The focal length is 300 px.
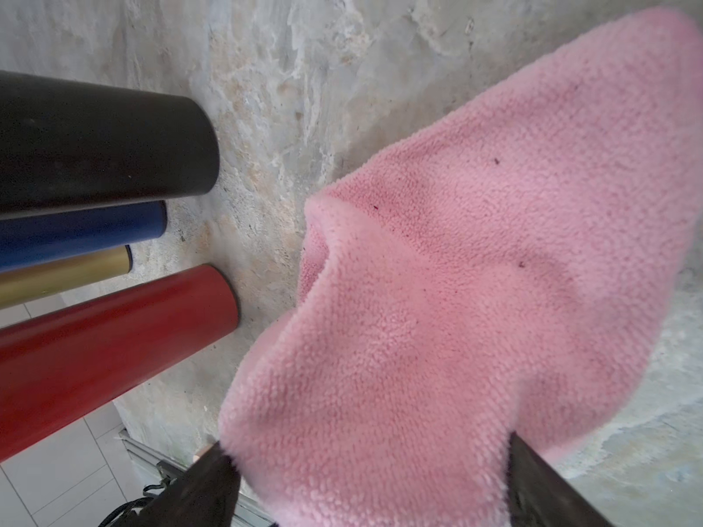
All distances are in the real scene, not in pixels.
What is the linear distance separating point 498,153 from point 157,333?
0.25 meters

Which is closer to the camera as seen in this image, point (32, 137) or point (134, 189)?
point (32, 137)

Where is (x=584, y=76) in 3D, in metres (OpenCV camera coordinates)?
(0.082, -0.061, 0.103)

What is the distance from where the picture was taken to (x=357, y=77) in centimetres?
15.7

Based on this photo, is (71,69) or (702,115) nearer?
(702,115)

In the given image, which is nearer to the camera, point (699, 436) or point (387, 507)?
point (387, 507)

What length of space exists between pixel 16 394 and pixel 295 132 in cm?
20.5

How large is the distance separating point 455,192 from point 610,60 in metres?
0.06

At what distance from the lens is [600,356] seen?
0.10 m

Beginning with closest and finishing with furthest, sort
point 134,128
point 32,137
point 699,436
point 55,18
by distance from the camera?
point 699,436 < point 32,137 < point 134,128 < point 55,18

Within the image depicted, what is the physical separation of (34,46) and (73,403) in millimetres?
388

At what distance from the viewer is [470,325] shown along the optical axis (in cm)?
11.2

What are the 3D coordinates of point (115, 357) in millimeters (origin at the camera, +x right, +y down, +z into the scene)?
(-158, 60, 204)

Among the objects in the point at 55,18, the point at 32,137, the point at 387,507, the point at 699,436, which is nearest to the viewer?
the point at 387,507

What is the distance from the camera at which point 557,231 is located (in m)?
0.12

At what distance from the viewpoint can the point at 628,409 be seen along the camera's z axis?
12.5 centimetres

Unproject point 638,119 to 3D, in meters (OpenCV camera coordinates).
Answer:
(0.097, -0.045, 0.098)

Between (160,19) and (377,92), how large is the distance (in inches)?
7.41

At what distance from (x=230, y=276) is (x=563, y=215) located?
0.820 ft

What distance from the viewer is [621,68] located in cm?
9.8

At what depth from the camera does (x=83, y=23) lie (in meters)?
0.29

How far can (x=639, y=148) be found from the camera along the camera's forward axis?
10.0 centimetres

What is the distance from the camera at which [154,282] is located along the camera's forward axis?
0.25m
